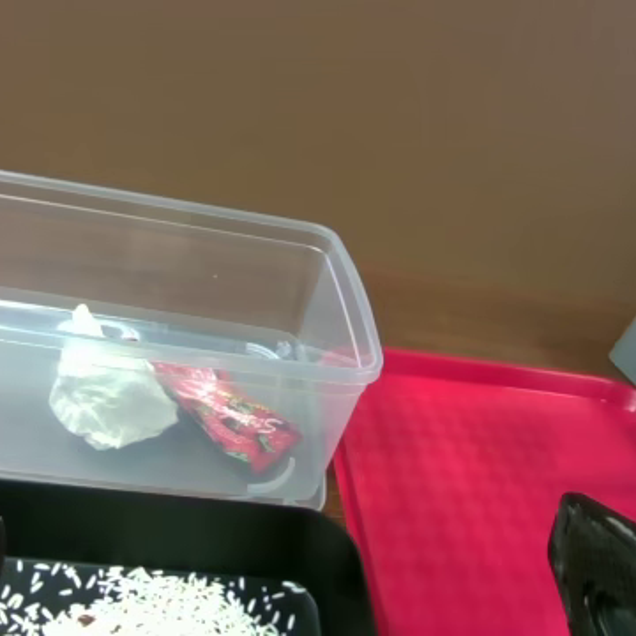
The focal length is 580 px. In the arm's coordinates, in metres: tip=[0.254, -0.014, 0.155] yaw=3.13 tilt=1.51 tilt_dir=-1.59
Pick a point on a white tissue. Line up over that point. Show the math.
White tissue: at (112, 405)
Where the gripper would land: below the image
Gap right in the image: about -0.058 m
Gap up in the image: about 0.146 m
Image right, in the arm's axes = (cos(yaw), sin(yaw)) = (cos(3.13), sin(3.13)) = (-1.000, 0.012)
Image up, in the arm's axes = (-sin(yaw), cos(yaw)) = (-0.012, -1.000)
Move = gap right * image right + gap up * image up = -0.058 * (-1.000, 0.012) + 0.146 * (-0.012, -1.000) = (0.056, -0.147) m
Goal = tip + move = (0.254, -0.014) + (0.056, -0.147) = (0.310, -0.161) m
Distance to move = sqrt(0.056^2 + (-0.147)^2) = 0.157 m
Lined up to begin with (within 0.02 m)? 0.157 >= 0.02, so no
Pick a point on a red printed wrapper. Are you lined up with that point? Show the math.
Red printed wrapper: at (249, 431)
Where the gripper would land: below the image
Gap right in the image: about 0.009 m
Gap up in the image: about 0.150 m
Image right, in the arm's axes = (cos(yaw), sin(yaw)) = (cos(3.13), sin(3.13)) = (-1.000, 0.012)
Image up, in the arm's axes = (-sin(yaw), cos(yaw)) = (-0.012, -1.000)
Move = gap right * image right + gap up * image up = 0.009 * (-1.000, 0.012) + 0.150 * (-0.012, -1.000) = (-0.011, -0.150) m
Goal = tip + move = (0.254, -0.014) + (-0.011, -0.150) = (0.243, -0.164) m
Distance to move = sqrt((-0.011)^2 + (-0.150)^2) = 0.150 m
Lined up (within 0.02 m)? 0.150 >= 0.02, so no
